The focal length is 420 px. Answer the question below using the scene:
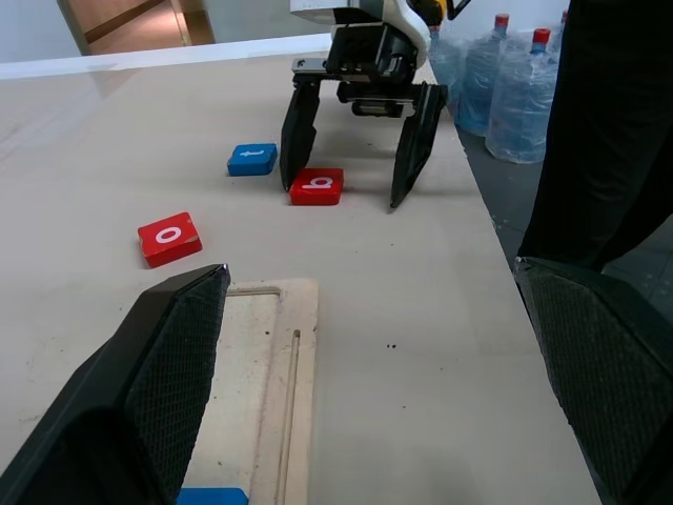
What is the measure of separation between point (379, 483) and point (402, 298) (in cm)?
8.4

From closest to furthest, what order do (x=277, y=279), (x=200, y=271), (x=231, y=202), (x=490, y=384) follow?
(x=200, y=271) < (x=490, y=384) < (x=277, y=279) < (x=231, y=202)

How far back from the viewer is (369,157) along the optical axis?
0.301 meters

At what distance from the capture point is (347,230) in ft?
0.786

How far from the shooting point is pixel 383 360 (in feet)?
0.569

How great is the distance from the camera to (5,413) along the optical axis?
0.553ft

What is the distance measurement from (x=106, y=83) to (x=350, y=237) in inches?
17.39

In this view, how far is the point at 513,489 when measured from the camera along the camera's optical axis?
13.3 cm

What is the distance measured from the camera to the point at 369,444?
147 mm

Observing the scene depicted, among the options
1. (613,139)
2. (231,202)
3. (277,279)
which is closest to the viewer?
(277,279)

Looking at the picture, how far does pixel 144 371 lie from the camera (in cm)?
6.1

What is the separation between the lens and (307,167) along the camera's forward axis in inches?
11.70

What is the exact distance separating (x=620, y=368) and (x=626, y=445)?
0.039ft

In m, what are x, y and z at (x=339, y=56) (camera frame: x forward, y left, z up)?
(0.242, -0.001, 0.116)

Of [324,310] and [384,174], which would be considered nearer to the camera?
[324,310]

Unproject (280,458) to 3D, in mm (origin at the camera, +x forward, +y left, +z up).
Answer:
(142, 20, -70)

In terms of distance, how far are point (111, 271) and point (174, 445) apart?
0.191m

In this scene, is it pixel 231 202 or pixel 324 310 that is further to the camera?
pixel 231 202

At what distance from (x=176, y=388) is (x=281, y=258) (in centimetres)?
15.7

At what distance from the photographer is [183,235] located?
0.234 metres

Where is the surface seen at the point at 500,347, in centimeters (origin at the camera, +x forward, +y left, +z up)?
(17.5, -6.8, -3.9)

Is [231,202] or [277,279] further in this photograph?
[231,202]

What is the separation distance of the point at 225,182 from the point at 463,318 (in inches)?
7.45
